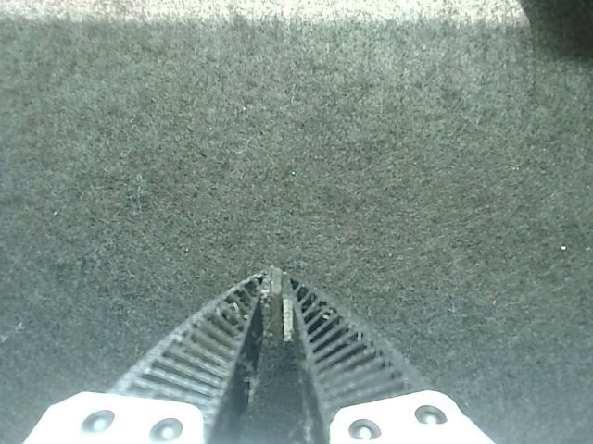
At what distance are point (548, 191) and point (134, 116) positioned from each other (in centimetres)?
14.9

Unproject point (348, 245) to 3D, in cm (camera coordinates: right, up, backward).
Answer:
(2.0, -1.0, -14.6)

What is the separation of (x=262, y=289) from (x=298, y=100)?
7.1cm

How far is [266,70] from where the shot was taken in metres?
0.16

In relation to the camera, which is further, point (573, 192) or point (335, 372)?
point (573, 192)

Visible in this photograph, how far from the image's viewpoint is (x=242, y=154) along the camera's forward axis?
0.15 metres

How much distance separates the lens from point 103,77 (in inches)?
6.48

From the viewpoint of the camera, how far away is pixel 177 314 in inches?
5.89

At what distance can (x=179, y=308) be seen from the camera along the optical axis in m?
0.15

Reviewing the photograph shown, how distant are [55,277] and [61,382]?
0.04m

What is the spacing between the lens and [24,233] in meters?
0.16

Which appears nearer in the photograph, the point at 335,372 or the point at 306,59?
the point at 335,372

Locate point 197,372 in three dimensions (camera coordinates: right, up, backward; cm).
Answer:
(-2.1, -3.5, -9.4)

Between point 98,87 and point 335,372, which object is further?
point 98,87

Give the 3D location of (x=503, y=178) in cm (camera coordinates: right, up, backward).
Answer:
(7.1, 1.2, -14.2)

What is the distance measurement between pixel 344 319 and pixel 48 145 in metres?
0.13

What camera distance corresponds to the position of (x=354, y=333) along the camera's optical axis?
106 mm

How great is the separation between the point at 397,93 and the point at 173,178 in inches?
3.42

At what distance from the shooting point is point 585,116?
0.14 meters

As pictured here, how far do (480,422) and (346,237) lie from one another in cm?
7.2

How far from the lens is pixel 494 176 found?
143mm
